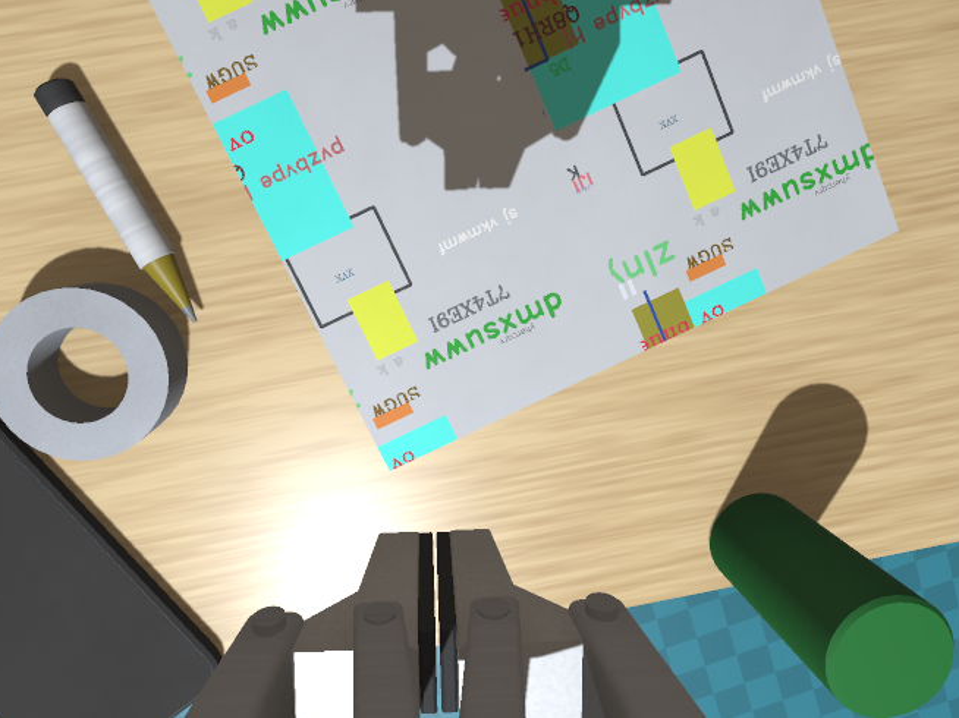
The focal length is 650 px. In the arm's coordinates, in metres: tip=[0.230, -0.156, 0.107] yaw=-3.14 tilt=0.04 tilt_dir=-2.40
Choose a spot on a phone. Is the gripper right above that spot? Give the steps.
Phone: pixel (37, 580)
Where the gripper would land: (421, 395)
Offset right in the image ≈ -0.138 m
Offset up in the image ≈ -0.061 m
Image right, in the arm's axes = (cos(yaw), sin(yaw)) = (cos(-3.14), sin(-3.14)) = (-1.000, -0.002)
Image up, in the arm's axes = (-sin(yaw), cos(yaw)) = (0.002, -1.000)
Move = offset right × image right + offset up × image up = -0.138 × (-1.000, -0.002) + (-0.061) × (0.002, -1.000) = (0.138, 0.061) m
New position = tip + move = (0.230, -0.156) + (0.138, 0.061) = (0.368, -0.095) m
Length of the move = √(0.138² + 0.061²) = 0.151 m
Lined up (within 0.02 m)? 0.151 ≥ 0.02, so no
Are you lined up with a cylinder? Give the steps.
Cylinder: pixel (833, 607)
Where the gripper would land: (421, 395)
Offset right in the image ≈ 0.117 m
Offset up in the image ≈ -0.050 m
Image right, in the arm's axes = (cos(yaw), sin(yaw)) = (cos(-3.14), sin(-3.14)) = (-1.000, -0.002)
Image up, in the arm's axes = (-sin(yaw), cos(yaw)) = (0.002, -1.000)
Move = offset right × image right + offset up × image up = 0.117 × (-1.000, -0.002) + (-0.050) × (0.002, -1.000) = (-0.117, 0.050) m
New position = tip + move = (0.230, -0.156) + (-0.117, 0.050) = (0.113, -0.106) m
Length of the move = √((-0.117)² + 0.050²) = 0.127 m
Lined up (within 0.02 m)? 0.127 ≥ 0.02, so no
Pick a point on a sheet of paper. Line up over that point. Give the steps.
Sheet of paper: pixel (516, 141)
Where the gripper would land: (421, 395)
Offset right in the image ≈ 0.036 m
Offset up in the image ≈ 0.090 m
Image right, in the arm's axes = (cos(yaw), sin(yaw)) = (cos(-3.14), sin(-3.14)) = (-1.000, -0.002)
Image up, in the arm's axes = (-sin(yaw), cos(yaw)) = (0.002, -1.000)
Move = offset right × image right + offset up × image up = 0.036 × (-1.000, -0.002) + 0.090 × (0.002, -1.000) = (-0.036, -0.090) m
New position = tip + move = (0.230, -0.156) + (-0.036, -0.090) = (0.194, -0.246) m
Length of the move = √((-0.036)² + (-0.090)²) = 0.097 m
Already lined up (within 0.02 m)? 0.097 ≥ 0.02, so no
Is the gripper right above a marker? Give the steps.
Marker: pixel (113, 186)
Where the gripper would land: (421, 395)
Offset right in the image ≈ -0.097 m
Offset up in the image ≈ 0.076 m
Image right, in the arm's axes = (cos(yaw), sin(yaw)) = (cos(-3.14), sin(-3.14)) = (-1.000, -0.002)
Image up, in the arm's axes = (-sin(yaw), cos(yaw)) = (0.002, -1.000)
Move = offset right × image right + offset up × image up = -0.097 × (-1.000, -0.002) + 0.076 × (0.002, -1.000) = (0.097, -0.076) m
New position = tip + move = (0.230, -0.156) + (0.097, -0.076) = (0.327, -0.232) m
Length of the move = √(0.097² + (-0.076)²) = 0.123 m
Lined up (within 0.02 m)? 0.123 ≥ 0.02, so no
